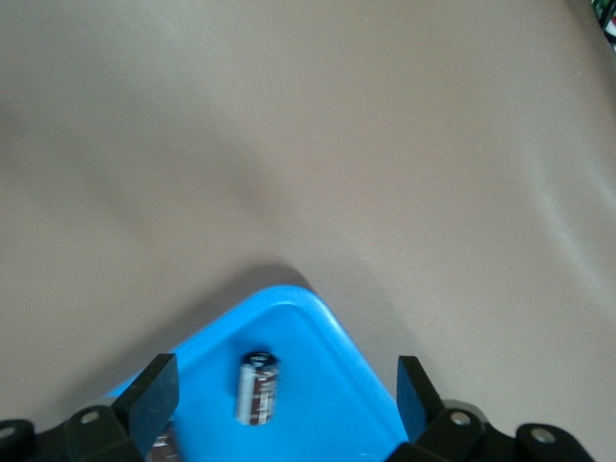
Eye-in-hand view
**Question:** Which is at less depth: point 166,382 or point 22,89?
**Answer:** Point 166,382.

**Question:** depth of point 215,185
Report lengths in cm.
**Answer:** Around 27.0 centimeters.

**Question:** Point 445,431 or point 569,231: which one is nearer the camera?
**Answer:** Point 445,431.

